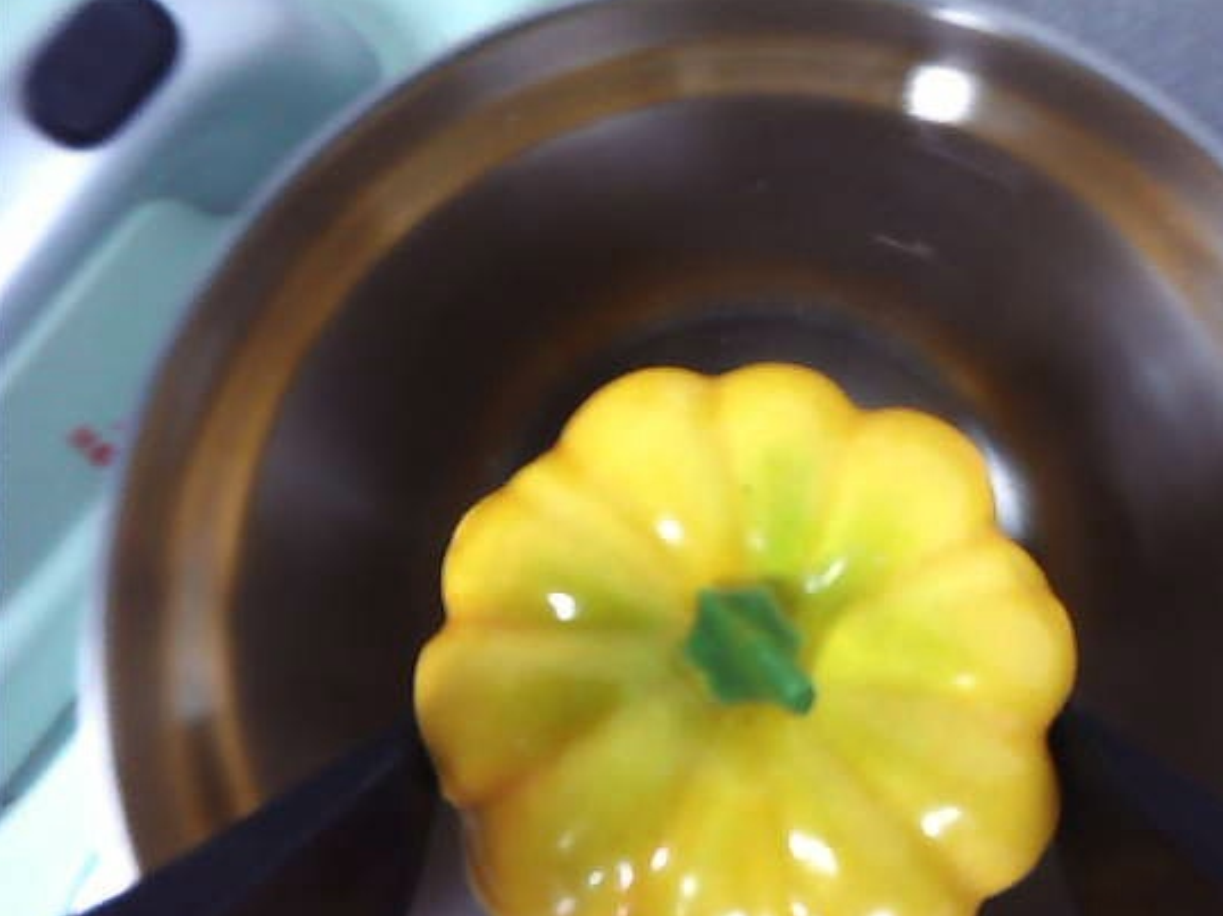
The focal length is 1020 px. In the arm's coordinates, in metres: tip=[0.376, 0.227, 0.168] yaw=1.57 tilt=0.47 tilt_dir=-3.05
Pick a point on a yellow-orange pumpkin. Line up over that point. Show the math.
Yellow-orange pumpkin: at (744, 685)
Going straight down, the gripper lands at: (746, 744)
Offset right in the picture ≈ 0.001 m
Offset up in the picture ≈ 0.009 m
Picture right, in the arm's axes = (cos(yaw), sin(yaw)) = (cos(1.57), sin(1.57)) = (0.001, 1.000)
Picture up, in the arm's axes = (-sin(yaw), cos(yaw)) = (-1.000, 0.001)
Move = offset right · picture right + offset up · picture up = 0.001 · (0.001, 1.000) + 0.009 · (-1.000, 0.001) = (-0.009, 0.001) m
Target = tip + move = (0.376, 0.227) + (-0.009, 0.001) = (0.367, 0.228) m
Distance to move = √((-0.009)² + 0.001²) = 0.009 m
Already lined up (within 0.02 m)? 0.009 < 0.02, so yes
